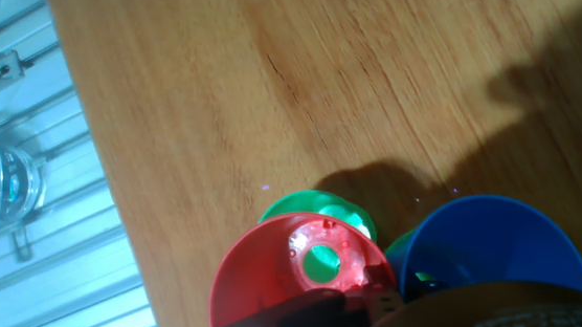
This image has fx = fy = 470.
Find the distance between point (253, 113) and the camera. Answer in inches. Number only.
15.2
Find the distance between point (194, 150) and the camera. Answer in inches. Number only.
15.7
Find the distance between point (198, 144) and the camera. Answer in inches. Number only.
15.7
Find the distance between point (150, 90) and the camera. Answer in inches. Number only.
16.3
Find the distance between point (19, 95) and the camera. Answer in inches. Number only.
17.9
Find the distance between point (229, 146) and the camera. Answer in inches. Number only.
15.4
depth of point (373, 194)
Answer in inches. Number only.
14.0
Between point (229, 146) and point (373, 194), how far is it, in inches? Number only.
4.9
